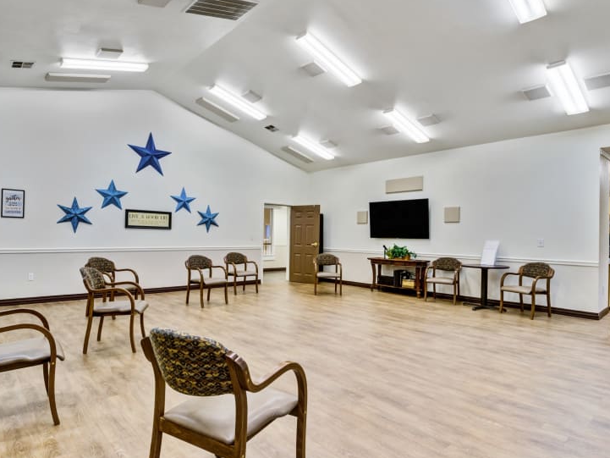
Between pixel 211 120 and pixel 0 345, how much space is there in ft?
22.3

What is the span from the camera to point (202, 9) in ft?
14.6

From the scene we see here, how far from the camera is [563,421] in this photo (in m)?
2.71

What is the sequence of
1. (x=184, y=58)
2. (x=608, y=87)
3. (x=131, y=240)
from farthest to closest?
(x=131, y=240) → (x=184, y=58) → (x=608, y=87)

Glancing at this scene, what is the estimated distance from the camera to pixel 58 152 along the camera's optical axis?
21.9ft

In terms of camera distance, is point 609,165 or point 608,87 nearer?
point 608,87

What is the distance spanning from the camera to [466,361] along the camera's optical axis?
3908 millimetres

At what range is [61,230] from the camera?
672 centimetres

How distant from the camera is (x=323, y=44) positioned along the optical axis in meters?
5.11

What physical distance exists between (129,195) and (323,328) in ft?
15.3

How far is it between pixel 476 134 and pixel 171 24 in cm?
515

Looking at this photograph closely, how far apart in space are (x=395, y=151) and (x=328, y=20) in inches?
162

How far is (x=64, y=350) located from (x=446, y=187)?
22.3ft

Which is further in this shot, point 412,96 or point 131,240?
point 131,240

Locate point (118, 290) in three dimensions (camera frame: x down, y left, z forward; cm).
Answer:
(63, 190, 395)

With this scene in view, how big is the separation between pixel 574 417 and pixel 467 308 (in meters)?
4.09

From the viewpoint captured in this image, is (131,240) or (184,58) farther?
(131,240)

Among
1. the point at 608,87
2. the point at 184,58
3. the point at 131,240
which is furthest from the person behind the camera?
the point at 131,240

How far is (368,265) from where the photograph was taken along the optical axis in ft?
30.1

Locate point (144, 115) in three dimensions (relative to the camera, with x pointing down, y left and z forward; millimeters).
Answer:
(-2206, 3140, 7640)

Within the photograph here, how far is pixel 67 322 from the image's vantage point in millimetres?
5169

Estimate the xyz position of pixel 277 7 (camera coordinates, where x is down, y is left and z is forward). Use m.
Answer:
(-2.54, 0.32, 4.58)

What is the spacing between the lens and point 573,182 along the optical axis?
246 inches
